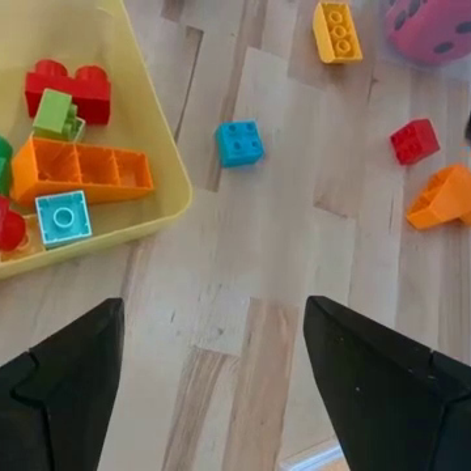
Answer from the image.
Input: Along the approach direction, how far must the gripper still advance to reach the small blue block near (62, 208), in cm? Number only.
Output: 17.8
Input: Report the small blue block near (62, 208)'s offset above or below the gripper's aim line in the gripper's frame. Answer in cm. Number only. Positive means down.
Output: 2.2
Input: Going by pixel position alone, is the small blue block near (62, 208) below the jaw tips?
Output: no
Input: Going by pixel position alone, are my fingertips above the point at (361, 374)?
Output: yes
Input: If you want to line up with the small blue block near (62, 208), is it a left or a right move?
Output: left
